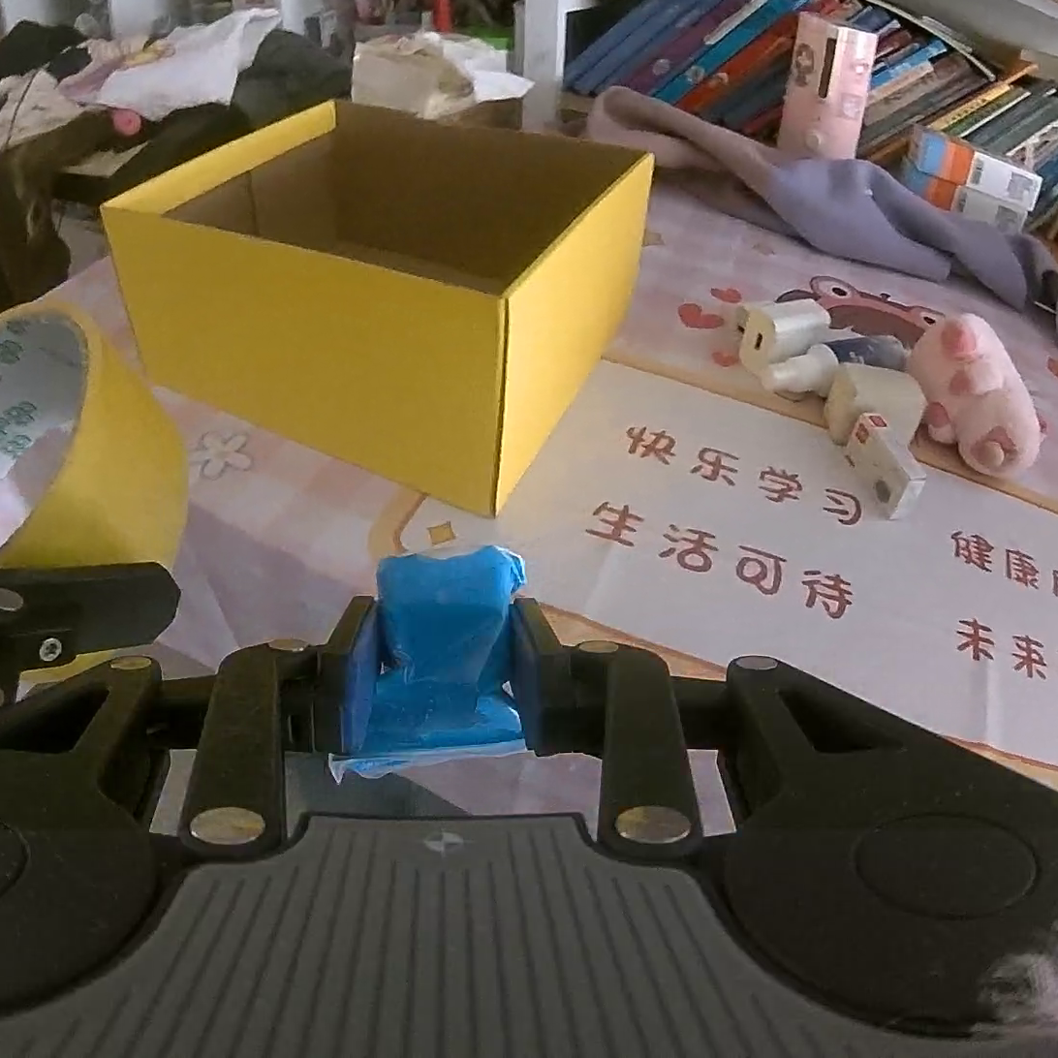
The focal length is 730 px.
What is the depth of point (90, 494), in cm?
13.1
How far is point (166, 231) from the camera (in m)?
0.33
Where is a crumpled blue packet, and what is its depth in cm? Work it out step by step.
Pixel: (443, 650)
Edges: (432, 556), (432, 759)
Size in the image = 759 - 556 = 203 px
Physical size ~ 4.0 cm
Depth = focal length * physical size / size in the image = 730 * 4.0 / 203 = 14.4 cm
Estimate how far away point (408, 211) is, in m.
0.50
